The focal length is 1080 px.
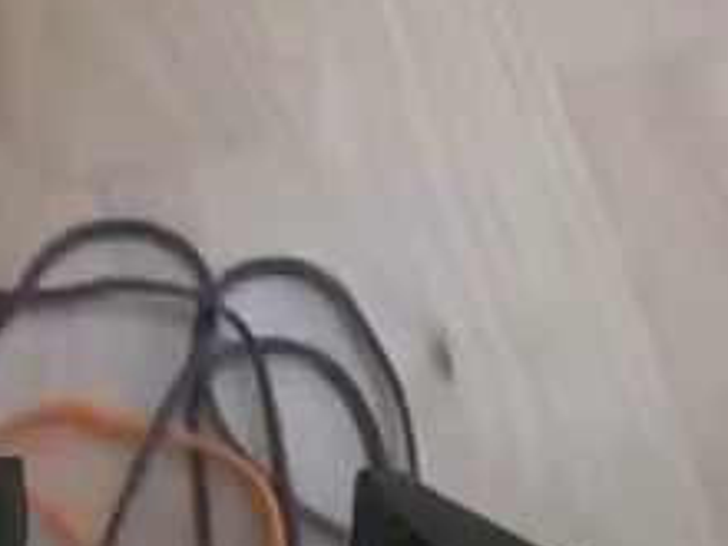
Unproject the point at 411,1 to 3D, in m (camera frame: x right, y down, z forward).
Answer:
(0.007, -0.048, 0.202)

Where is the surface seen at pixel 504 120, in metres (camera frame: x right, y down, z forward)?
(0.023, -0.026, 0.199)

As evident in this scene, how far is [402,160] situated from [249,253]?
31 millimetres

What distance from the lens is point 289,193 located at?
0.188 meters

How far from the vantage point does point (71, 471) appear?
168 millimetres

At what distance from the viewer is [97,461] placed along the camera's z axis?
169 mm

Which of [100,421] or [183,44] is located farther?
[183,44]

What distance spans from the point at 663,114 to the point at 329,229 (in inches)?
2.44

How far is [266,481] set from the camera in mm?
175

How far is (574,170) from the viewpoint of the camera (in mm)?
199

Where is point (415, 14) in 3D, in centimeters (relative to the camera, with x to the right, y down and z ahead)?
(0.8, -4.6, 20.1)

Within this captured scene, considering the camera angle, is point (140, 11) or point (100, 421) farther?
point (140, 11)

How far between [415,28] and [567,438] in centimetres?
7.6

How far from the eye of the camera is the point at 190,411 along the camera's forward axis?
17.5 centimetres

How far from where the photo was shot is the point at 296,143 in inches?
7.50

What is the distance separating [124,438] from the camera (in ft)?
0.562

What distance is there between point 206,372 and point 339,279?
0.090ft

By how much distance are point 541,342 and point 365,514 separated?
9.1cm

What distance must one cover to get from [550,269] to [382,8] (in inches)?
2.15

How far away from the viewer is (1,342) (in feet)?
0.563
